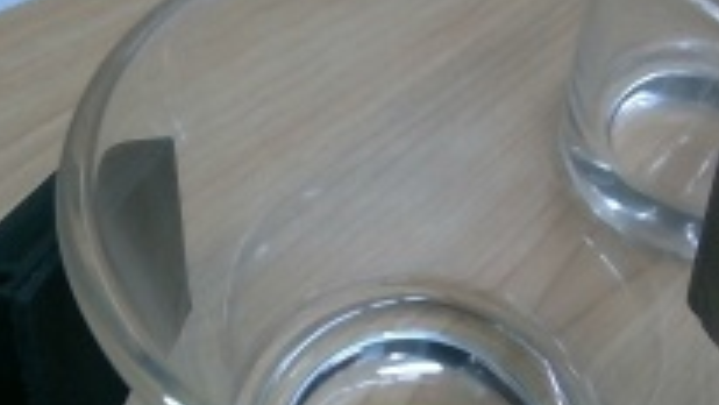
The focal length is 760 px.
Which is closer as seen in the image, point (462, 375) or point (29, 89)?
point (462, 375)

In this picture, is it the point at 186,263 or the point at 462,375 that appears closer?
the point at 186,263

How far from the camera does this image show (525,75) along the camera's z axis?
116mm

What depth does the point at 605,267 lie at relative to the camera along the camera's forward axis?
0.404 ft

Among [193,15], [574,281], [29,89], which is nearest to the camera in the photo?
[193,15]

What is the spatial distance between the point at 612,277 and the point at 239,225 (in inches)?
2.36

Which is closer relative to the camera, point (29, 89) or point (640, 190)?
point (640, 190)

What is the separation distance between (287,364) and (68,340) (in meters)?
0.063

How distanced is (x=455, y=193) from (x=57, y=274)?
77mm

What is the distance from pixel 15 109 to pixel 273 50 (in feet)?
0.388

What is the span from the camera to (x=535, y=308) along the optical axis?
140 mm

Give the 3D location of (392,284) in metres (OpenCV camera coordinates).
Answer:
(0.006, 0.016, 0.145)

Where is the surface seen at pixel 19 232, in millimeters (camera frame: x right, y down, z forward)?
(-34, 3, 77)

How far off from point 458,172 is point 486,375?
0.036 meters

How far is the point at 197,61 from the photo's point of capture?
91 millimetres

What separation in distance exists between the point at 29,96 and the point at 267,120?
0.374ft

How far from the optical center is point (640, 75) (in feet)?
0.332

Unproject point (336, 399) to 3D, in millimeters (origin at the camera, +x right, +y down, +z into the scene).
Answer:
(-4, 33, 131)

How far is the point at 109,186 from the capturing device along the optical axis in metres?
0.077

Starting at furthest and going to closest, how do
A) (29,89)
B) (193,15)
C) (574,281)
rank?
(29,89) → (574,281) → (193,15)

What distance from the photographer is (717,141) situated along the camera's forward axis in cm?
9.3

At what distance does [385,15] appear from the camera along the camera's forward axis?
10.7 cm

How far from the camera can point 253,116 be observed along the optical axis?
0.343 feet
